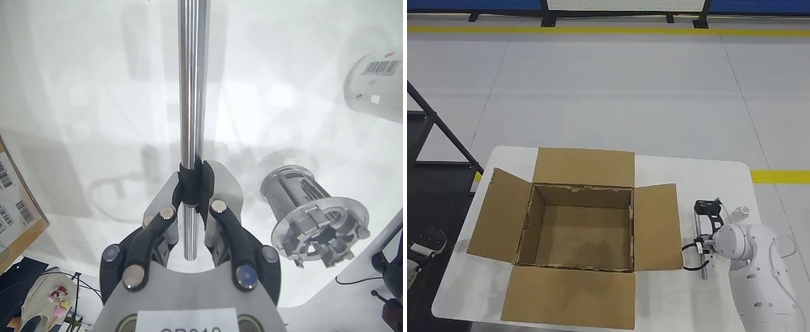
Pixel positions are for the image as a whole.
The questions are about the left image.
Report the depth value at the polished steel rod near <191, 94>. 86 millimeters
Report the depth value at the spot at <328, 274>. 195 millimeters
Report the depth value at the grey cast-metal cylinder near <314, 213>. 82 millimeters
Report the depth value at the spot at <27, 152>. 156 millimeters
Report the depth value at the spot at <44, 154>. 155 millimeters
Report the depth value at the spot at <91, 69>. 109 millimeters
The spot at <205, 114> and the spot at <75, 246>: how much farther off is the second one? 124 millimeters
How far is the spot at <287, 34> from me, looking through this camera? 85 millimeters
